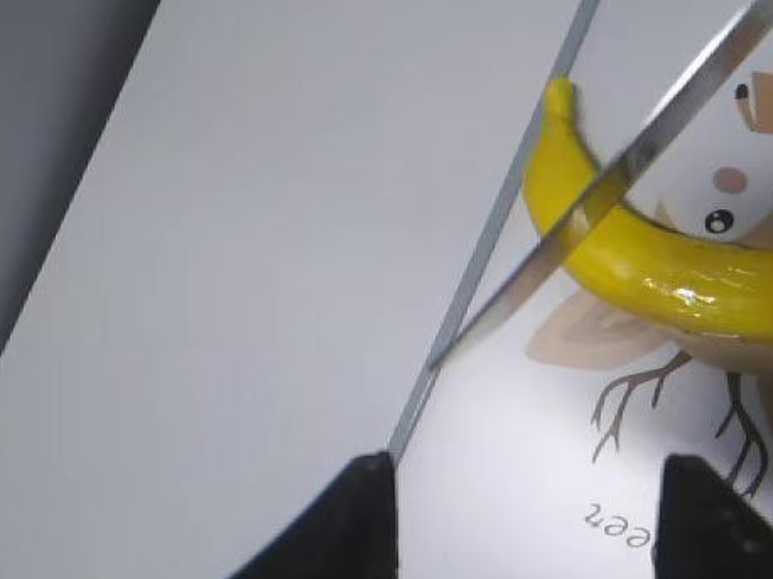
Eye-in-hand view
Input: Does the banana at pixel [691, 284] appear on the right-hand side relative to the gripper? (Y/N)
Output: Y.
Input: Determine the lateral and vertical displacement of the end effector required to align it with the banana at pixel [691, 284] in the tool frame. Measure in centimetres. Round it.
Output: 6 to the right, 3 down
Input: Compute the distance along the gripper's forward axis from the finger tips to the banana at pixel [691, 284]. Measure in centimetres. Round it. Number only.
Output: 18
